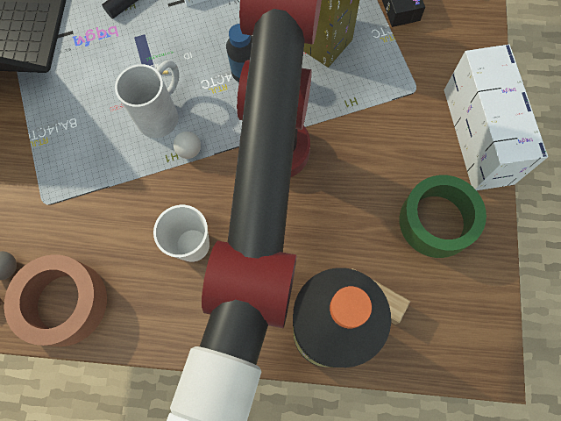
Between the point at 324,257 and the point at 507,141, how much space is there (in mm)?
280

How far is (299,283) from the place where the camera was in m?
0.693

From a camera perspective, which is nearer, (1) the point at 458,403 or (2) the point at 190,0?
(2) the point at 190,0

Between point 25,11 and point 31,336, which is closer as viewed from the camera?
point 31,336

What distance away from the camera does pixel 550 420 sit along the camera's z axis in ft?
4.608

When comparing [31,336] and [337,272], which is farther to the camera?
[31,336]

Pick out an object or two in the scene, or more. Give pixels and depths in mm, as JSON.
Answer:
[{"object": "bottle", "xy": [340, 318], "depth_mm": 373}, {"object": "box", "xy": [493, 118], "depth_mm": 647}]

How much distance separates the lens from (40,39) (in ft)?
2.643

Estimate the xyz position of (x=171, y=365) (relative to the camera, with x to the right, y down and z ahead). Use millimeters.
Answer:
(-144, 205, 666)

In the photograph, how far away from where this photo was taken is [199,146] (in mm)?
731

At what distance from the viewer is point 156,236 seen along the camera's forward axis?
2.086 ft

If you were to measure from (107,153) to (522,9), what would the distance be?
1.667m

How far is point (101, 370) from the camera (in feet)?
4.838

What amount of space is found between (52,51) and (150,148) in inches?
9.35

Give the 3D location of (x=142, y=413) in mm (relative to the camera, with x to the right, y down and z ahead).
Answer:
(-394, 579, 1437)

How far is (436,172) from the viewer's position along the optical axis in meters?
0.736

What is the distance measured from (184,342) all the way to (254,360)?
259 mm

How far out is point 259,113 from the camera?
1.574ft
